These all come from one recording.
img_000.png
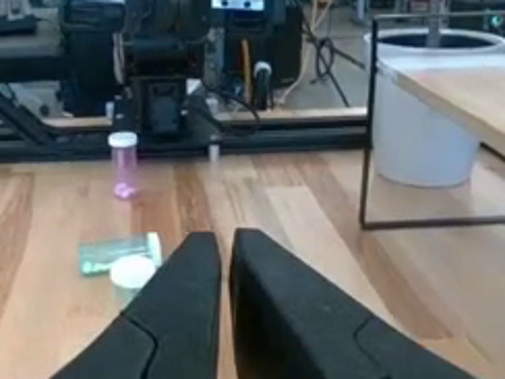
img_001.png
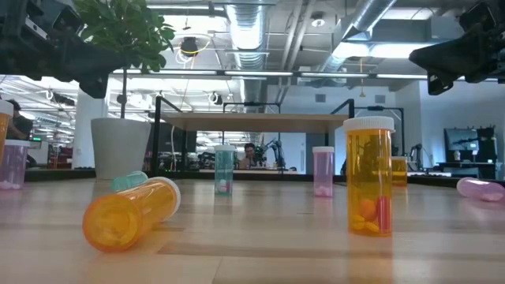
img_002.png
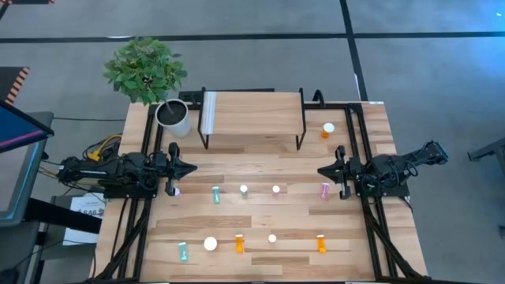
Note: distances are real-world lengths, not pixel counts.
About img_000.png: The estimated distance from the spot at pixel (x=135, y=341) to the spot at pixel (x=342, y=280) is four hundred fifty-eight millimetres.
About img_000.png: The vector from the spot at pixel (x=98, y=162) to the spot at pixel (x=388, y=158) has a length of three hundred thirteen millimetres.
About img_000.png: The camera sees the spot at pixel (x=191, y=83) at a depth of eight hundred thirty-eight millimetres.
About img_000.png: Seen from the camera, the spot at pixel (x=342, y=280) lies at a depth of five hundred sixteen millimetres.
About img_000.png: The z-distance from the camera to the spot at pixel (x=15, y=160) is seven hundred forty-three millimetres.
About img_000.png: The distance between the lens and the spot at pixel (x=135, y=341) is sixty-eight millimetres.
